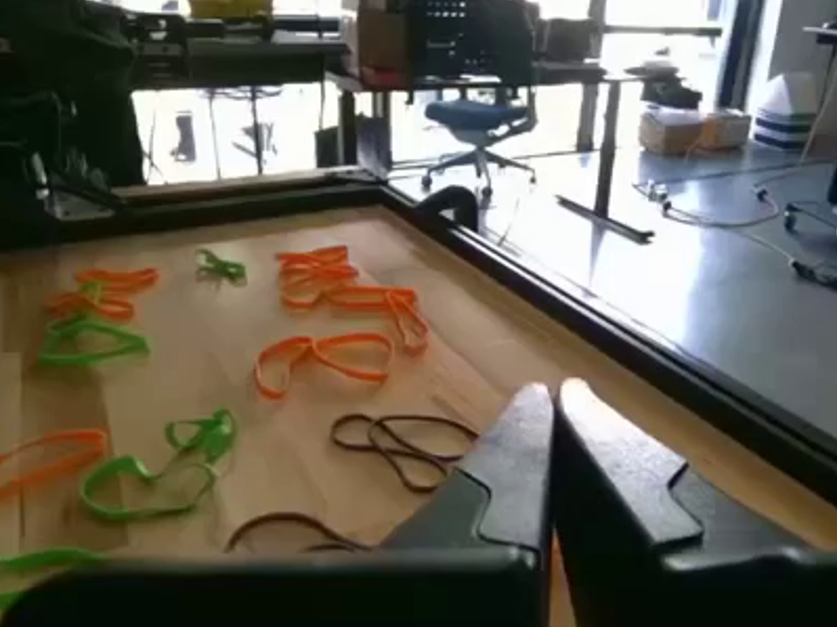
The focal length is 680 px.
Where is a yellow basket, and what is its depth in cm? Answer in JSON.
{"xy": [231, 3], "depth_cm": 122.8}
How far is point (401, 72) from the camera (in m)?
2.290
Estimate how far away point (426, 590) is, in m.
0.034
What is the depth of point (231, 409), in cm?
41.1
